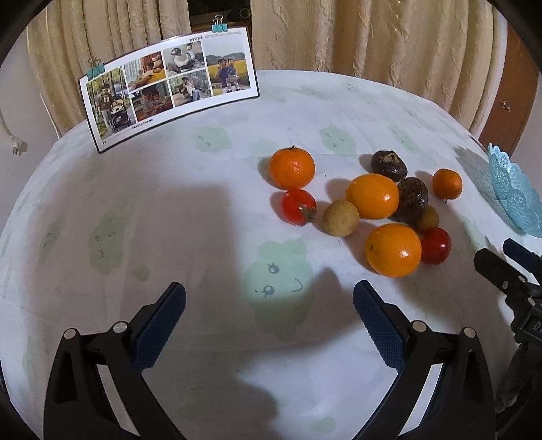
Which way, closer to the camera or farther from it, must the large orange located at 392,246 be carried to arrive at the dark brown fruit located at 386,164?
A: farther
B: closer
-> A
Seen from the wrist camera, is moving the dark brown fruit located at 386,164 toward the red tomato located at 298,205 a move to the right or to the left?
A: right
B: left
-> B
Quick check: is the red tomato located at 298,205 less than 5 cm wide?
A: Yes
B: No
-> A
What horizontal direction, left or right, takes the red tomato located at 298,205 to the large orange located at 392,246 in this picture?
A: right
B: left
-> A
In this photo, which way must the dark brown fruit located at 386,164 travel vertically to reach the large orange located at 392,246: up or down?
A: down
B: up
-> A
